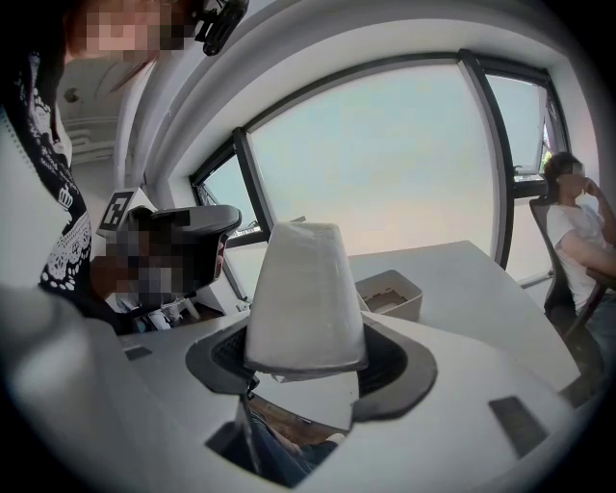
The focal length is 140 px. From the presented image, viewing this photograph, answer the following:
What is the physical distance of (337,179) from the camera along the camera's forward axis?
0.874 meters

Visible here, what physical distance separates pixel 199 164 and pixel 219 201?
45.8 cm

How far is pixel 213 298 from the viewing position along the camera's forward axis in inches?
63.50

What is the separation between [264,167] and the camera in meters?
1.043

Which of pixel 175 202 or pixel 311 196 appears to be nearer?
pixel 311 196

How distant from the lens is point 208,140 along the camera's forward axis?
34.52 inches

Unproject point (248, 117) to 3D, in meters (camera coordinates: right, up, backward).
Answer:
(-0.432, 0.909, -0.825)

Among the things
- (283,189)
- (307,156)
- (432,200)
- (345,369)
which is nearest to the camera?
(345,369)

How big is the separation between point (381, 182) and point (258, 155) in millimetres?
927

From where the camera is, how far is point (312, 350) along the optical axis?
2.69 inches

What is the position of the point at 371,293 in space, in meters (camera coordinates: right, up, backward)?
(0.168, -0.134, -0.361)

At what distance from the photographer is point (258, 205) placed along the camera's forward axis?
3.571ft

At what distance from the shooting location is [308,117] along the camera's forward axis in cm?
78.2

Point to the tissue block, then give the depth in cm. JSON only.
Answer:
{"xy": [303, 294], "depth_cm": 9.2}

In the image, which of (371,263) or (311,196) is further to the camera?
(311,196)

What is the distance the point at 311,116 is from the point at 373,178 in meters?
0.575

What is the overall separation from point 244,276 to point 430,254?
5.806 ft

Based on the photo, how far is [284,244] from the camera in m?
0.114
